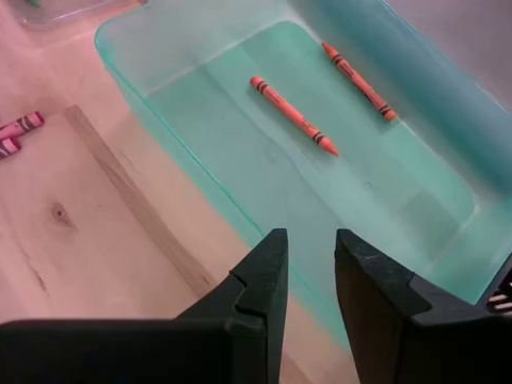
Straight-line from the fingertips, is the orange crayon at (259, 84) further than 10 inches away?
[a] No [b] Yes
[a] No
Is the teal tray at (440, 182) left of the robot's gripper in this frame?
[a] No [b] Yes
[a] No
Judging by the image, which way, down or up, should the orange crayon go to reach the teal tray at (440, 182)?
[a] down [b] up
[a] down
